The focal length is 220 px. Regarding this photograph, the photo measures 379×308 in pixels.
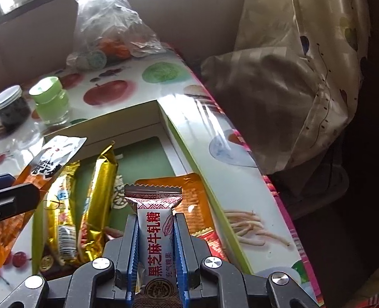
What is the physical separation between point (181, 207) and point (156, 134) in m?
0.12

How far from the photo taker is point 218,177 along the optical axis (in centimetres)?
21.3

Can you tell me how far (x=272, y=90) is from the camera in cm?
48.8

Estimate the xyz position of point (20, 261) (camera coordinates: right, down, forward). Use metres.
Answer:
(-0.159, 0.105, 0.148)

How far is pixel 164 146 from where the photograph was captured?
0.24 metres

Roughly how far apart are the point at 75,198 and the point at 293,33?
1.972 ft

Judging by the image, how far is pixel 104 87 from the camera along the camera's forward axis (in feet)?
1.22

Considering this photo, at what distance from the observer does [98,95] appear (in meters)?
0.35

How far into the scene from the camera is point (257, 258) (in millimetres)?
154

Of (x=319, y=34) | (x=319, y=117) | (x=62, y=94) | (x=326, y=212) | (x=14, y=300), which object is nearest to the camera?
(x=14, y=300)

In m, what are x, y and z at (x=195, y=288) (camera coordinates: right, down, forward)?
(0.004, 0.048, 0.068)

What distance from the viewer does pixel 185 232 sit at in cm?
9.8

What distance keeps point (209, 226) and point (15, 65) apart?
66.5 centimetres

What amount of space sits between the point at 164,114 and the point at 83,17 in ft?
1.05

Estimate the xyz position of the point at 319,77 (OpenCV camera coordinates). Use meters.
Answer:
(0.304, -0.173, 0.421)

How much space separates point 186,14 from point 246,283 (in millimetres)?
633

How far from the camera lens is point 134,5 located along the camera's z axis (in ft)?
1.56

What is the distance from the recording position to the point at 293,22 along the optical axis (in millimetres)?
462

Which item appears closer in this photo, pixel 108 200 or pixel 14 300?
pixel 14 300

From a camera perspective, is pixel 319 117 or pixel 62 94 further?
pixel 319 117

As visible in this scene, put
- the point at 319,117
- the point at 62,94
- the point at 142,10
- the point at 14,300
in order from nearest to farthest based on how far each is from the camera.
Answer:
the point at 14,300, the point at 62,94, the point at 319,117, the point at 142,10

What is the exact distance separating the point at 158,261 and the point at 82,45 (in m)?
0.48

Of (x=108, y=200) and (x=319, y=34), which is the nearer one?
(x=108, y=200)
